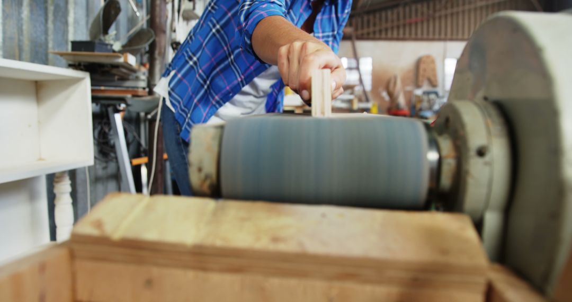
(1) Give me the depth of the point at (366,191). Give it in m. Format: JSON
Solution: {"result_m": 0.497}
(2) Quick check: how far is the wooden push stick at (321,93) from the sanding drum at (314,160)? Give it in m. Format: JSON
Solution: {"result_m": 0.119}
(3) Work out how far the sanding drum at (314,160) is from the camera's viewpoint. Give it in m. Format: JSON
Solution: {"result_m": 0.497}
